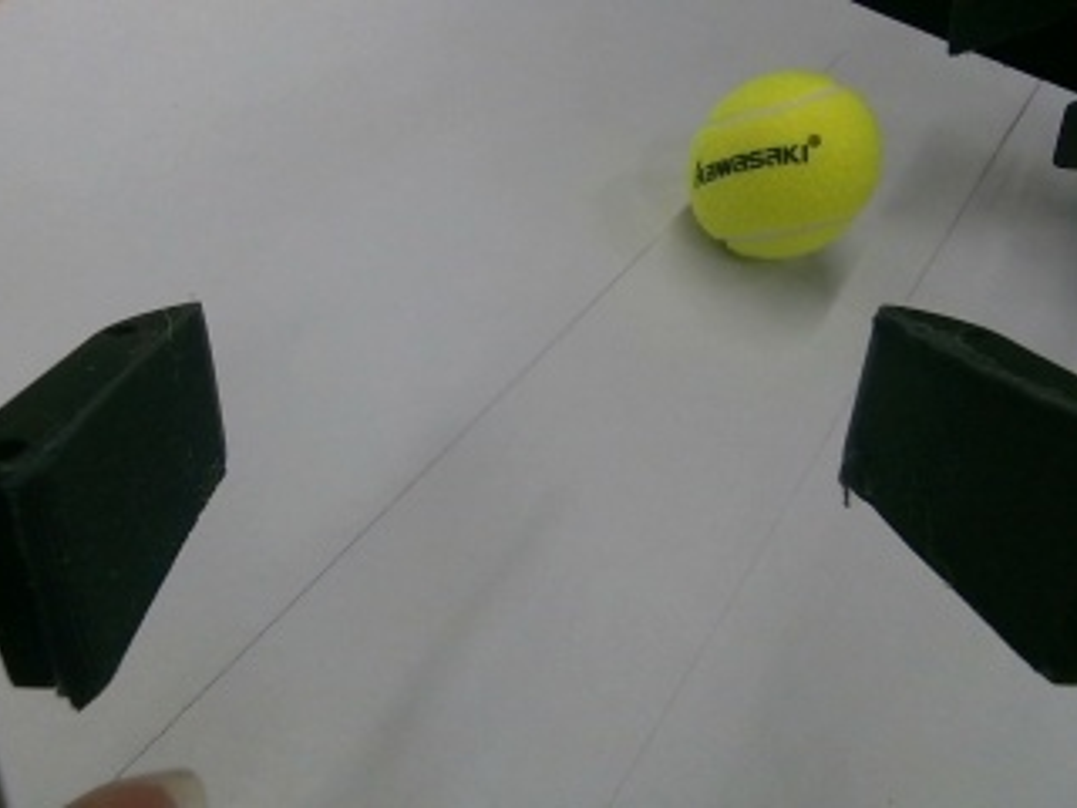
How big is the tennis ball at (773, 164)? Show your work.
True span: about 6.3 cm
Endpoints: (691, 164), (880, 164)
Span in pixels = 880 - 691 = 189 px
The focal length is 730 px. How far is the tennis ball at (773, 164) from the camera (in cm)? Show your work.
Distance from the camera = focal length * true span / span in pixels = 730 * 6.3 / 189 = 24.3 cm
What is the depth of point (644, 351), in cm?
25.7
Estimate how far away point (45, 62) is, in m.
0.30
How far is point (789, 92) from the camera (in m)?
0.25
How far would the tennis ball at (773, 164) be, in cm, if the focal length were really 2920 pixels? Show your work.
Distance from the camera = focal length * true span / span in pixels = 2920 * 6.3 / 189 = 97.3 cm
